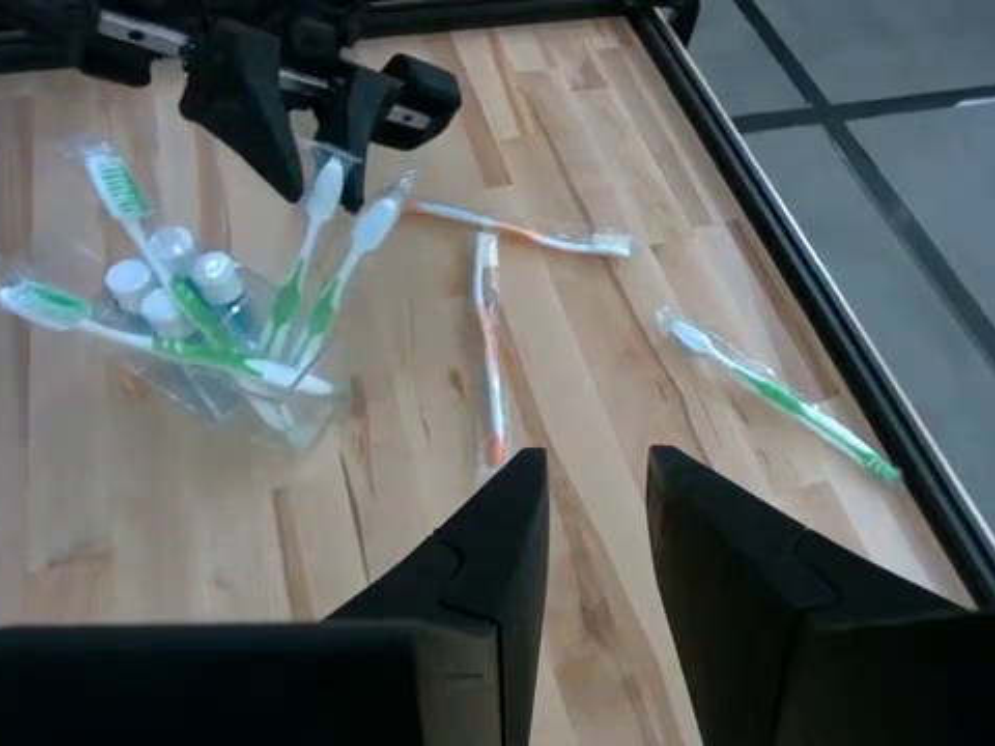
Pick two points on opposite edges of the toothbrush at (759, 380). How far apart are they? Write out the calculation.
True span ≈ 19.9 cm
Edge pixels: (658, 312), (899, 474)
Span in pixels = √((899 - 658)² + (474 - 312)²) = 290 px
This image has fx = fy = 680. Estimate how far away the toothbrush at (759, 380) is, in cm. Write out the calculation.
Distance = focal length · true span / span in pixels = 680 · 19.9 / 290 = 46.7 cm
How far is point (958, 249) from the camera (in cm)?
178.3
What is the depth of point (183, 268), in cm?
36.8
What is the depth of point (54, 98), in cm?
53.9
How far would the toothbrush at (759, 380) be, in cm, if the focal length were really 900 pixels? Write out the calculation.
Distance = focal length · true span / span in pixels = 900 · 19.9 / 290 = 61.8 cm
